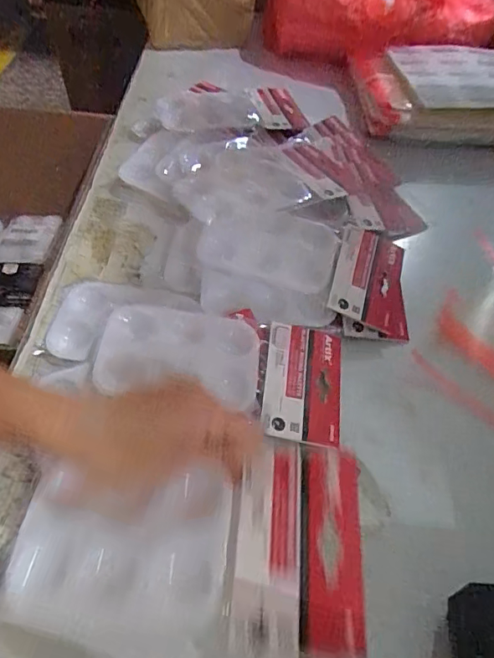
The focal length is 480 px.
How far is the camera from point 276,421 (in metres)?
0.368

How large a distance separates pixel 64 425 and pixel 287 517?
0.135 meters

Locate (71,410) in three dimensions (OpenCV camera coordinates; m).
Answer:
(-0.102, 0.047, 0.279)

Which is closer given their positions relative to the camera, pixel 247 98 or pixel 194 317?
pixel 194 317

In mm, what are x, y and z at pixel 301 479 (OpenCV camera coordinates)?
(30, 82, 263)

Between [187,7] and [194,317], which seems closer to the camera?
[194,317]

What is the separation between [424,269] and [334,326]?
164mm

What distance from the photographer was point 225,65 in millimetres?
703

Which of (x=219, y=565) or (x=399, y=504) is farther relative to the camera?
(x=399, y=504)

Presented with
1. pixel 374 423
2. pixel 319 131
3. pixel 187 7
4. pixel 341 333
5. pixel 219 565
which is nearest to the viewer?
pixel 219 565

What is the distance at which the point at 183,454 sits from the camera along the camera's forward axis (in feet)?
0.876

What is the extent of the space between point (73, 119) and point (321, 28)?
0.450 metres

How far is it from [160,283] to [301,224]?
144 millimetres

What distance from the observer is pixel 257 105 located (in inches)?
25.12

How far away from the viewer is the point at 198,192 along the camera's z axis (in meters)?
0.468

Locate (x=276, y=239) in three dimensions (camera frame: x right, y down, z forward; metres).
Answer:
(0.028, -0.084, 0.447)

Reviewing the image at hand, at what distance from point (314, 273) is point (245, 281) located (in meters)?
0.062

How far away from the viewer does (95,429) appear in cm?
27.4

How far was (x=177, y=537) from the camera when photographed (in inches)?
10.23

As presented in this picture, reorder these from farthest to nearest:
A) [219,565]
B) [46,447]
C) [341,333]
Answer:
[341,333] → [46,447] → [219,565]

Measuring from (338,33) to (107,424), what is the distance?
2.548 ft

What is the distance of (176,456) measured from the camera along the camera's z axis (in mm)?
267

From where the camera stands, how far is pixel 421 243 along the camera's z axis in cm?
54.1
